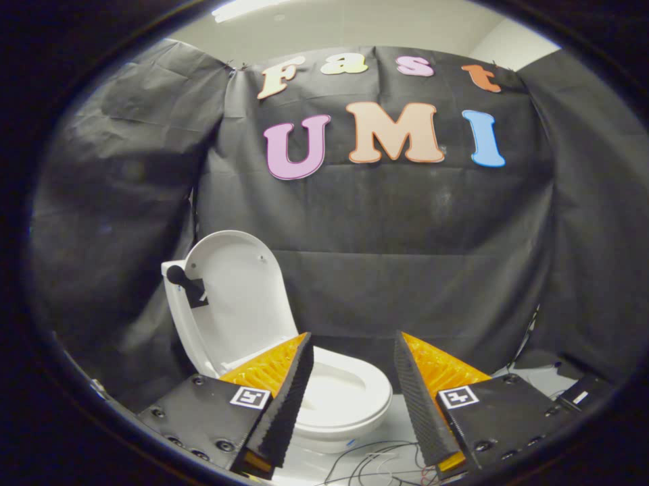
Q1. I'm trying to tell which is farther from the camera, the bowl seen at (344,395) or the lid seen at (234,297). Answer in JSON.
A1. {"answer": "lid"}

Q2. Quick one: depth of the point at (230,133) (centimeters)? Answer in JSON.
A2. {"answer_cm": 86.7}

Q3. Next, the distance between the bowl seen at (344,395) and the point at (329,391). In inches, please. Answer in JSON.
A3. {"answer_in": 1.7}

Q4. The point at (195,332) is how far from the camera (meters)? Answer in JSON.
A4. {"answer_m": 0.420}

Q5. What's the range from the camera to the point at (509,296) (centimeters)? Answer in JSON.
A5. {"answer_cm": 58.0}

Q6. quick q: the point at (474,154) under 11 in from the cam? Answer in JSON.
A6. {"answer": false}

